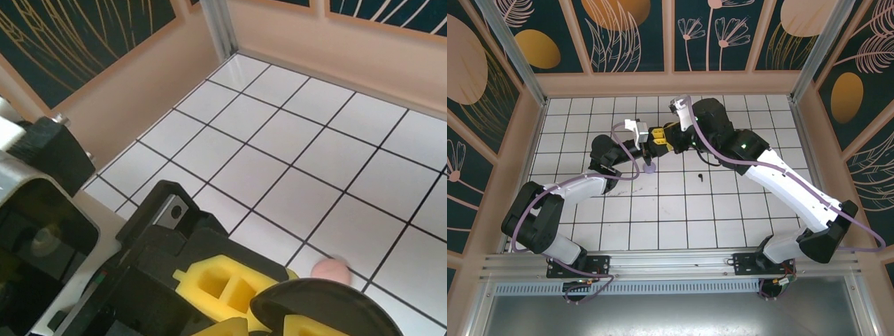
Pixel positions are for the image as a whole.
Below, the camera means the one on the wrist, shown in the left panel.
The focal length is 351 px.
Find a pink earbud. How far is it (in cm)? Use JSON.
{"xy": [332, 270], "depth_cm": 43.6}
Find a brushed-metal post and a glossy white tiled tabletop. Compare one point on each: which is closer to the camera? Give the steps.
Brushed-metal post: pixel (214, 21), depth: about 76.1 cm
Glossy white tiled tabletop: pixel (400, 168), depth: about 52.1 cm
Comparison: 52.1 < 76.1
Closer to the camera: glossy white tiled tabletop
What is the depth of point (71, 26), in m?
0.57
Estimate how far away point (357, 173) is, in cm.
53.2
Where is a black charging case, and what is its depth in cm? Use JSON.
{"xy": [329, 306], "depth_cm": 9.3}
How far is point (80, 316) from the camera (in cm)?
12.5
